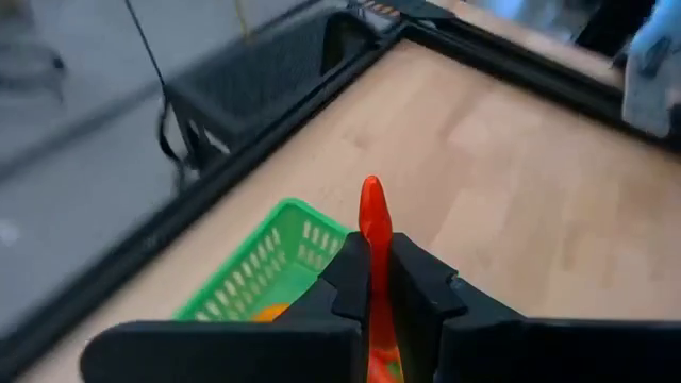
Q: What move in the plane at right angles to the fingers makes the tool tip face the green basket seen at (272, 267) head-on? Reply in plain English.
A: 5.8 cm to the left and 6.9 cm down to line up with the green basket.
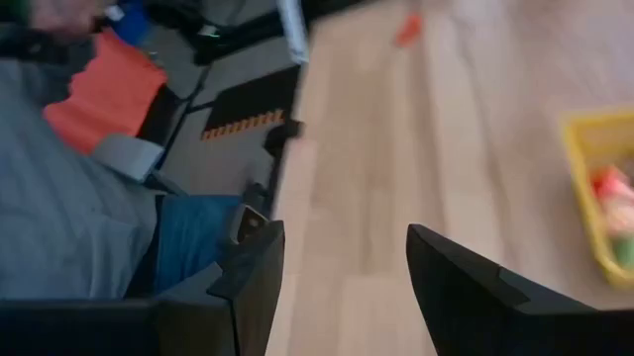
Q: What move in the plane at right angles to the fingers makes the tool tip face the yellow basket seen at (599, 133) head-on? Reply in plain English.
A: 18.3 cm to the right and 1.0 cm up to line up with the yellow basket.
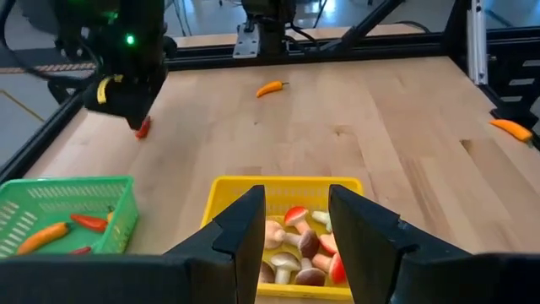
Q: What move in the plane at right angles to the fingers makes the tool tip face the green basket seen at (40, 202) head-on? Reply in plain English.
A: 28.8 cm to the left and 10.8 cm down to line up with the green basket.
